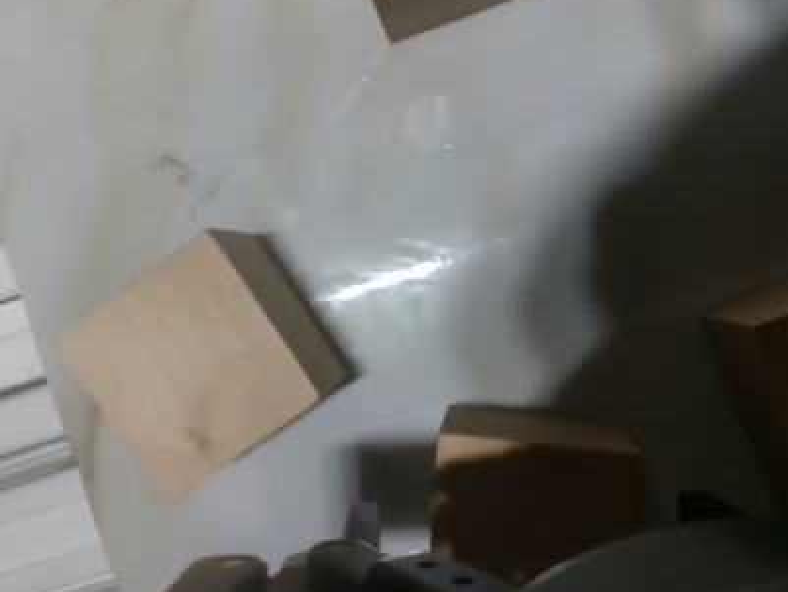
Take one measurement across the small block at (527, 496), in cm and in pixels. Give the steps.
Actual size ~ 4.7 cm
Edges: (437, 490), (641, 505)
Size in the image = sqrt((641 - 437)**2 + (505 - 490)**2) = 205 px
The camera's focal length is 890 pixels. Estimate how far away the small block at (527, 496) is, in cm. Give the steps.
Depth = focal length * actual size / size in the image = 890 * 4.7 / 205 = 20.4 cm
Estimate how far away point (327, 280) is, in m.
0.262
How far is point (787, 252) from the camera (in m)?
0.248
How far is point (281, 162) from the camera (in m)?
0.262
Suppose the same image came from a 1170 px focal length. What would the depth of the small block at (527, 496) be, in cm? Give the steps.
Depth = focal length * actual size / size in the image = 1170 * 4.7 / 205 = 26.8 cm
